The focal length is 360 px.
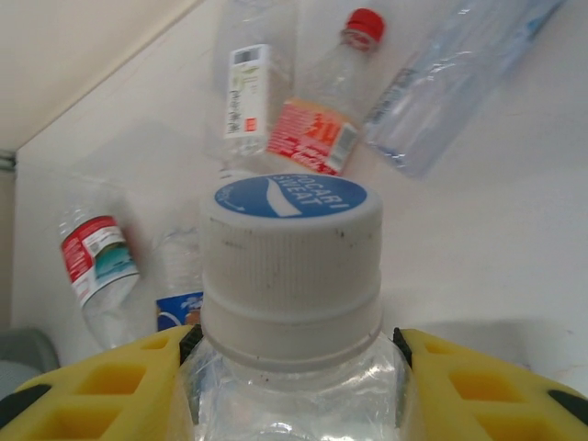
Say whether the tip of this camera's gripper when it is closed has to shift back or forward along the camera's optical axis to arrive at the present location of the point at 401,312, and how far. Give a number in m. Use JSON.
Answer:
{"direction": "forward", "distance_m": 0.162}

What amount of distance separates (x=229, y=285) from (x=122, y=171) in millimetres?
446

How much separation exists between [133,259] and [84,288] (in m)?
0.061

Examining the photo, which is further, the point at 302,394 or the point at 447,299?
the point at 447,299

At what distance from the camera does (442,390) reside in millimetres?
63

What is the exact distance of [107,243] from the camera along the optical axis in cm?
39.9

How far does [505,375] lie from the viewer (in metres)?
0.068

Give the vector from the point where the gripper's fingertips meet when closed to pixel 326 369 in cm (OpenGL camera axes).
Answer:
(0.6, 0.1, 1.6)

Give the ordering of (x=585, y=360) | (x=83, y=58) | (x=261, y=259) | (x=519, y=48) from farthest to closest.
(x=83, y=58) → (x=519, y=48) → (x=585, y=360) → (x=261, y=259)

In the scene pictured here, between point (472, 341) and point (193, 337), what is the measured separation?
207 millimetres

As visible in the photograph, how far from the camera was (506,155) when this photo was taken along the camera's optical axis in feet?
0.771

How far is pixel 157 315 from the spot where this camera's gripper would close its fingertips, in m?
0.264

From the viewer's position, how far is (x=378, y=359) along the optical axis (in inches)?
3.28

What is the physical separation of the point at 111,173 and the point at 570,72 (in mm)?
486

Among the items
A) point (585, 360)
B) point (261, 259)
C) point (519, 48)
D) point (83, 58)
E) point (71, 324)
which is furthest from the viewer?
point (83, 58)

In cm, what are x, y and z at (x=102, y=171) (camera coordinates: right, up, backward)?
(-25.9, 6.7, -49.0)

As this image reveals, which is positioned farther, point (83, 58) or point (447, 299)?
point (83, 58)

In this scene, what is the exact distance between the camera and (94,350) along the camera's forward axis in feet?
1.446

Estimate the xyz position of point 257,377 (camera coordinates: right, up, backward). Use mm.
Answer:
(-8, -34, -79)

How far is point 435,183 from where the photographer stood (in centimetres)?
25.7

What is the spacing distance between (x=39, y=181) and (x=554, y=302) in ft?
2.275

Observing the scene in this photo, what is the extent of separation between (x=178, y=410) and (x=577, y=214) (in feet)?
0.788

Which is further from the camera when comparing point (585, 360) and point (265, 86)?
point (265, 86)

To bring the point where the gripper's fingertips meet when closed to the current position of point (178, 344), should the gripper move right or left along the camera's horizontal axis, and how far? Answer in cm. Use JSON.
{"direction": "left", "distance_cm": 2.7}

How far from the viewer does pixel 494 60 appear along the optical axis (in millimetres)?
229

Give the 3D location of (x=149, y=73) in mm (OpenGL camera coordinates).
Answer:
(-186, 192, -466)

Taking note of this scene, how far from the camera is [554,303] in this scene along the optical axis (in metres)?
0.211
